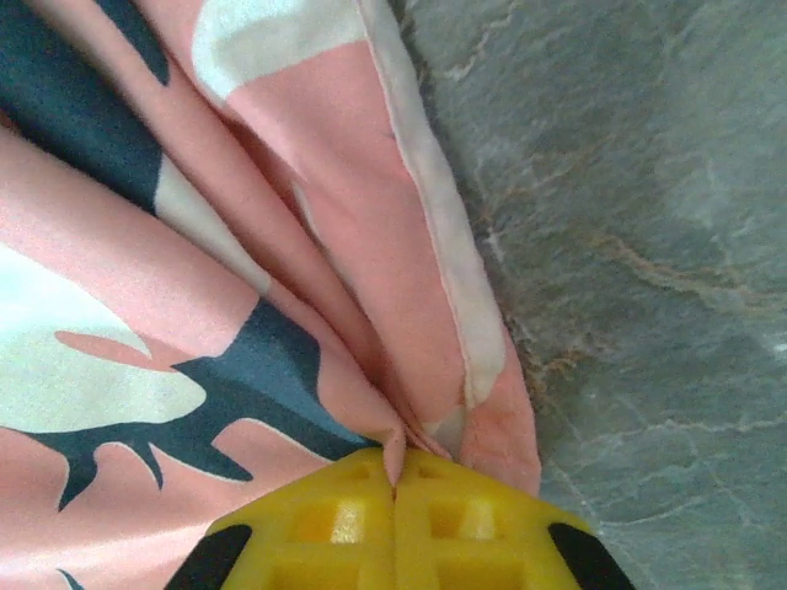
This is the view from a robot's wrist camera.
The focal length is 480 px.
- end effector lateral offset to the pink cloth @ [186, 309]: Left 34 mm.
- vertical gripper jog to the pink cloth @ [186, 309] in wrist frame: Up 37 mm.
